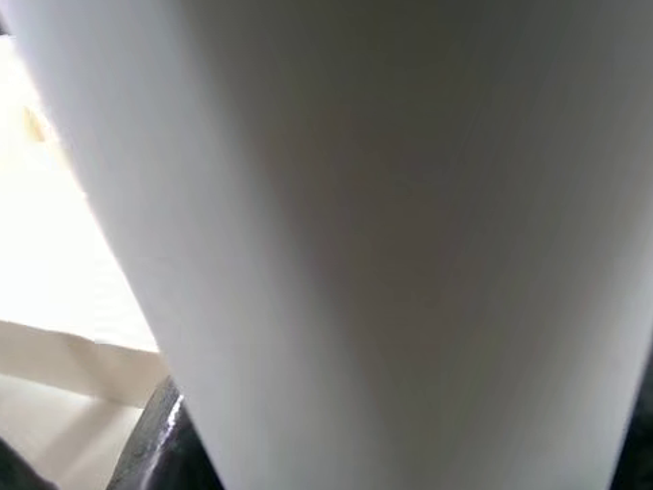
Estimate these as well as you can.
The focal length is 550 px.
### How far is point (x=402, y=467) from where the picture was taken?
roughly 5.8 centimetres

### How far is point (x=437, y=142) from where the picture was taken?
roughly 4.0 centimetres

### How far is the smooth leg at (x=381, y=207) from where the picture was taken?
roughly 4.2 centimetres

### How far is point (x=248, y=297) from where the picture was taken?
roughly 4.7 centimetres

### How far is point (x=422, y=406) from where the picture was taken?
roughly 5.4 centimetres

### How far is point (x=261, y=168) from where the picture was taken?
roughly 4.0 centimetres

